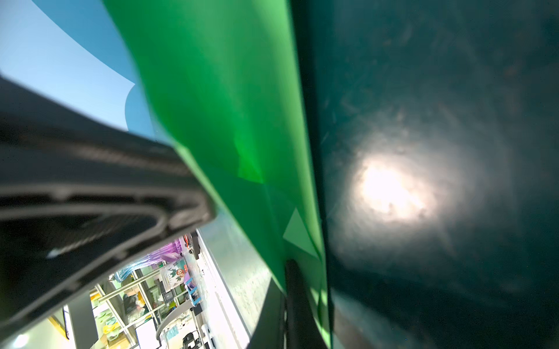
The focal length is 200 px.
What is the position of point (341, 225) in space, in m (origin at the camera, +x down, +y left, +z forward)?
(0.019, -0.019, 0.062)

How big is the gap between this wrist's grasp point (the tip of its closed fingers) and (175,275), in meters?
0.825

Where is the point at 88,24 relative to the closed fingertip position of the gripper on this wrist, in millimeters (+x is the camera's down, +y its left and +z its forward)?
(-343, 435, 348)

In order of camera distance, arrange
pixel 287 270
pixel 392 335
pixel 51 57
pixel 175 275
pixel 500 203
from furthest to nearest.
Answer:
pixel 175 275, pixel 51 57, pixel 287 270, pixel 392 335, pixel 500 203

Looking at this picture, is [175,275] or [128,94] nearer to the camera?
[128,94]

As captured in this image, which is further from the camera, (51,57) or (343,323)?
(51,57)

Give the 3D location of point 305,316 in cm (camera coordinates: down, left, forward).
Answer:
(4.6, -0.8, 6.3)

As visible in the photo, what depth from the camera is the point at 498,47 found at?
0.029m

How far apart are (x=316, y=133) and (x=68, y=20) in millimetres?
659

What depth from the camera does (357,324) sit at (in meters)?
0.068

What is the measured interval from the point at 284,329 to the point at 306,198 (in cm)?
4.1

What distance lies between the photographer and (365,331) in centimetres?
6.5

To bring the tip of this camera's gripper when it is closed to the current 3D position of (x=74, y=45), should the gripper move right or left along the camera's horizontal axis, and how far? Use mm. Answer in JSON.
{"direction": "left", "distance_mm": 468}

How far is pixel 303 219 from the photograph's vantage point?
2.84 inches

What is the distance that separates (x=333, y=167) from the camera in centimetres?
5.9

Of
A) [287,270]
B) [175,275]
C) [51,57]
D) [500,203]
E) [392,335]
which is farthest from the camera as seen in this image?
[175,275]

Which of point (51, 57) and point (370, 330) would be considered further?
point (51, 57)

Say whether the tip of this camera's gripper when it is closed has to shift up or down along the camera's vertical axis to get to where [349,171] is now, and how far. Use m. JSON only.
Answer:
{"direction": "up", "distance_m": 0.048}

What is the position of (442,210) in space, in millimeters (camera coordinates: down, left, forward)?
(9, -33, 40)

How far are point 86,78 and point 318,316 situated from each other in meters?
0.676

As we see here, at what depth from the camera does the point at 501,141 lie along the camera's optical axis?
3.1cm

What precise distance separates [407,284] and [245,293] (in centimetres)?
16.4

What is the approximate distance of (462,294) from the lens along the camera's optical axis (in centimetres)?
4.0

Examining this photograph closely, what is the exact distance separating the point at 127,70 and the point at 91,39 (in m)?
0.082

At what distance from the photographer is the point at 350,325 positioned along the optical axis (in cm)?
7.0

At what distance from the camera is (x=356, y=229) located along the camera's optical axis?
0.058 m

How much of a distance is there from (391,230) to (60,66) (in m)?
0.697
